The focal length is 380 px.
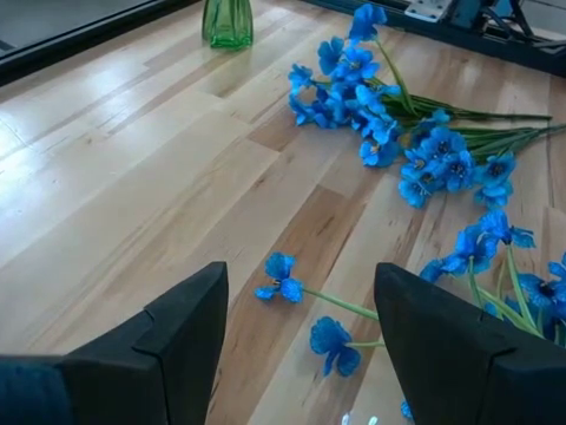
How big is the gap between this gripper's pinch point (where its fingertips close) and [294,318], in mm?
130

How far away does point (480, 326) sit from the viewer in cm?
7.0

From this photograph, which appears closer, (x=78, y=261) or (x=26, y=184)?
(x=78, y=261)

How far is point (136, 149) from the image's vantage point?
0.321 meters

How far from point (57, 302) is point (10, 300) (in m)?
0.027

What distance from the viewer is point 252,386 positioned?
7.92 inches

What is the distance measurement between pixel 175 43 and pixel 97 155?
230 millimetres

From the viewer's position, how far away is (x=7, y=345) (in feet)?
0.653

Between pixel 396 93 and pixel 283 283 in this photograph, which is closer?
pixel 283 283

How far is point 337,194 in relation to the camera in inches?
12.31

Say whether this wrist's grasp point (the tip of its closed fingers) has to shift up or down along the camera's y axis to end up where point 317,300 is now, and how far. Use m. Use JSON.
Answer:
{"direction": "down", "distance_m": 0.035}

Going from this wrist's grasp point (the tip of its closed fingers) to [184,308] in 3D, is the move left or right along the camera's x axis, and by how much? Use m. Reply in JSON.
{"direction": "left", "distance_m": 0.026}

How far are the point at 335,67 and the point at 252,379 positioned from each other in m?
0.278

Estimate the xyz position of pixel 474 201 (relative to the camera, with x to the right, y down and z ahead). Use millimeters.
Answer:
(161, -9, 326)

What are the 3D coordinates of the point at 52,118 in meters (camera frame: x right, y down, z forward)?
(-0.207, -0.084, 0.335)

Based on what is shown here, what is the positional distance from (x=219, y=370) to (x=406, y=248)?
0.514ft

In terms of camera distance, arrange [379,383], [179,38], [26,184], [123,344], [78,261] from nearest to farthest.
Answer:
1. [123,344]
2. [379,383]
3. [78,261]
4. [26,184]
5. [179,38]

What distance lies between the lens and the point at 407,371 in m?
0.087

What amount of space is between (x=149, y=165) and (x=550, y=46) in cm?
54.7

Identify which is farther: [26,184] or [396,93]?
[396,93]

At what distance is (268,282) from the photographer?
24.6cm

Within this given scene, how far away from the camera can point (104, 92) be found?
1.226 feet

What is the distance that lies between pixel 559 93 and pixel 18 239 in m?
0.602

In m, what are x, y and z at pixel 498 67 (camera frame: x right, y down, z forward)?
(0.292, -0.196, 0.525)

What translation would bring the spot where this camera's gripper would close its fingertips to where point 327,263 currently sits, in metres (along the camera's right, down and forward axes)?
(0.023, 0.015, 0.153)

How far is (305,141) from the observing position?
35.7 centimetres

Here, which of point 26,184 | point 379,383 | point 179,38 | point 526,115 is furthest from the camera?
point 179,38
